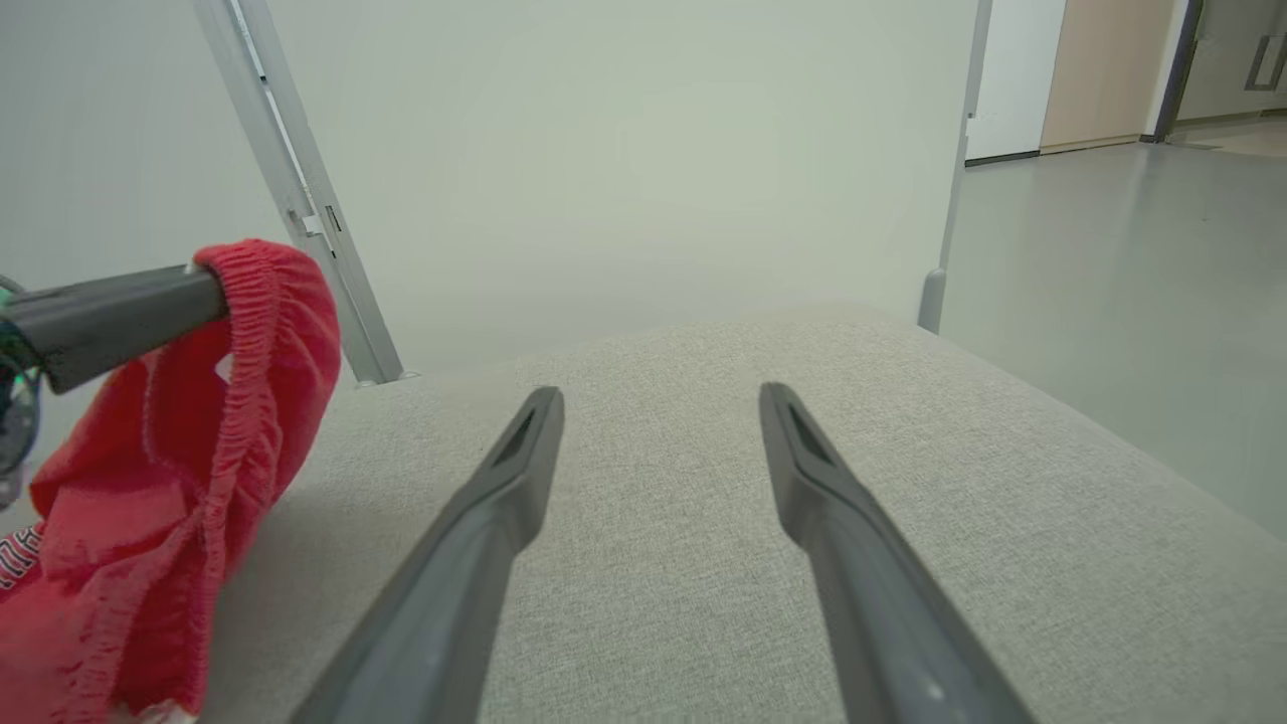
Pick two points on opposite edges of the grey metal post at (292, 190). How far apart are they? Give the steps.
Physical span ~ 7.8 cm
Opposite edges: (273, 198), (328, 177)
Span in pixels = sqrt((328 - 273)**2 + (198 - 177)**2) = 59 px
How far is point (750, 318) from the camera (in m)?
0.50
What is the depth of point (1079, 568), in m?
0.23
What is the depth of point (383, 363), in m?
0.77
